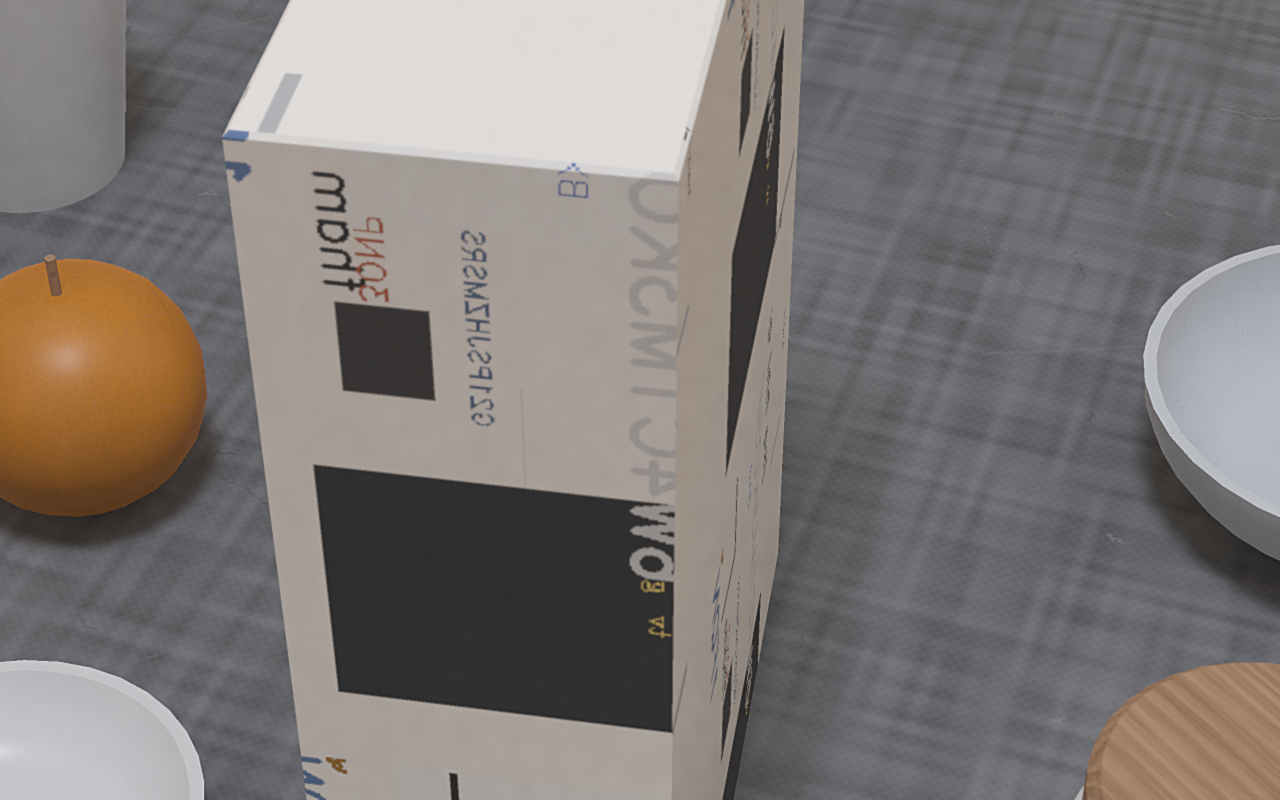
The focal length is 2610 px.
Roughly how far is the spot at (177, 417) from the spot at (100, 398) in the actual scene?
0.8 inches or so.
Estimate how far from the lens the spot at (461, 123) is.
It's about 13.7 inches away.
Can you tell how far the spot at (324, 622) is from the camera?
It's 16.0 inches away.
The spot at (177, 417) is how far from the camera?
The camera is 23.7 inches from the spot at (177, 417).
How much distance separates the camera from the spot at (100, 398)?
Around 23.1 inches.
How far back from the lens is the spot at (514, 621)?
It's 15.7 inches away.
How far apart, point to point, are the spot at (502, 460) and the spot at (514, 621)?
Best guess: 1.3 inches.
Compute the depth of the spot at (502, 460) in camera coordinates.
About 14.9 inches.
